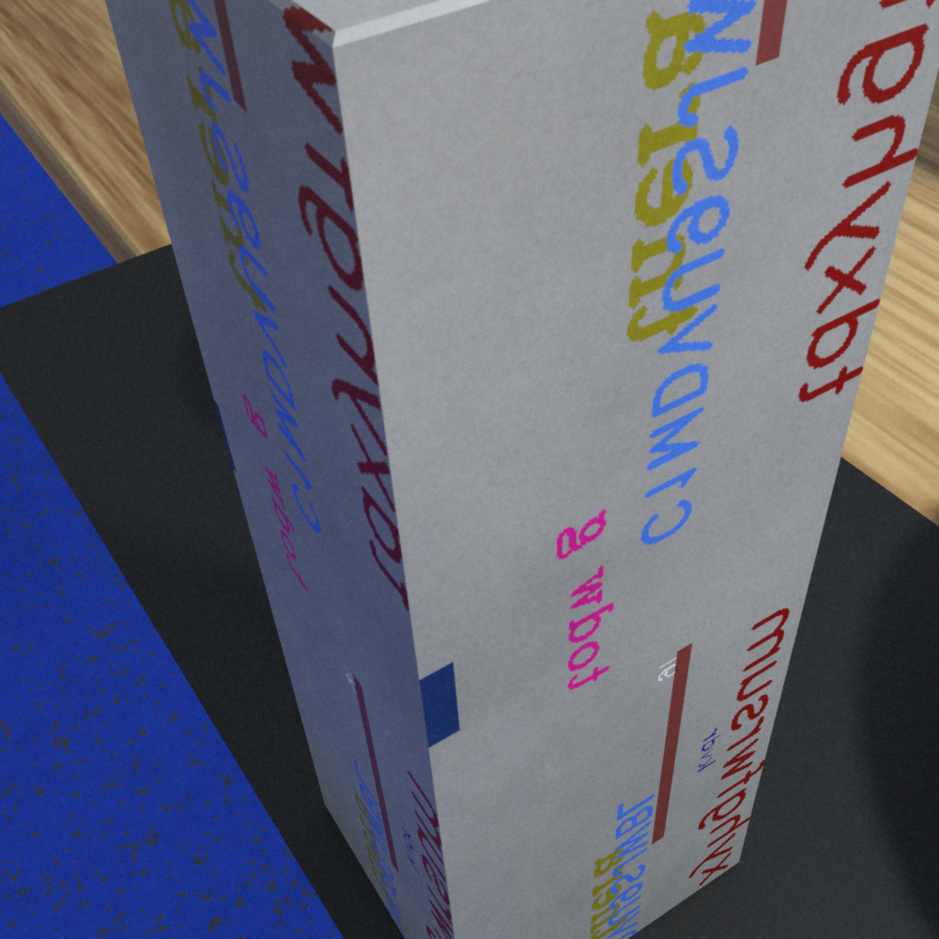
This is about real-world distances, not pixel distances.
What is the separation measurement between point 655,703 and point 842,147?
95 millimetres

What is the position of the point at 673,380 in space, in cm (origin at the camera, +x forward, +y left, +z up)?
(13.3, -2.4, 1.1)

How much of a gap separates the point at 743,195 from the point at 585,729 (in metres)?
0.090

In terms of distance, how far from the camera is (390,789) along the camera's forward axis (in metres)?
0.190

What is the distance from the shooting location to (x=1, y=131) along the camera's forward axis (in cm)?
257.3

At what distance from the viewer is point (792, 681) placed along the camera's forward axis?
29.4 cm

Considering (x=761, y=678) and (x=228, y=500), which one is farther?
(x=228, y=500)

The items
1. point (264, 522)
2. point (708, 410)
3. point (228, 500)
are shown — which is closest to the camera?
point (708, 410)

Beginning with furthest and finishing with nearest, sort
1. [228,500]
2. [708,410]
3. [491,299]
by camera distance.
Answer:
1. [228,500]
2. [708,410]
3. [491,299]

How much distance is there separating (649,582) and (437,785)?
42mm

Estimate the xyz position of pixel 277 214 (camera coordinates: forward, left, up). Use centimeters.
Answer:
(11.3, 1.9, 2.6)

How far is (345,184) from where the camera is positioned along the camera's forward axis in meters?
0.094

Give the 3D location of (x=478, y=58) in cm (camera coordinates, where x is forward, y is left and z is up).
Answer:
(9.2, -0.1, 3.4)

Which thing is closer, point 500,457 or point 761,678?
point 500,457

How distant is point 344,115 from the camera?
0.290 ft

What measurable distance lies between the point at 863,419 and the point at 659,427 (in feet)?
0.827

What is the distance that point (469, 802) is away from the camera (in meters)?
0.168

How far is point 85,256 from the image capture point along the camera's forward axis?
217.3cm

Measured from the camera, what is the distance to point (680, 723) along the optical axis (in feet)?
0.635

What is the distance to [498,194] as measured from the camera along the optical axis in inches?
4.01

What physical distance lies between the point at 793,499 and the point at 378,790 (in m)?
0.090

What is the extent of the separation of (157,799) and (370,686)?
1253 millimetres
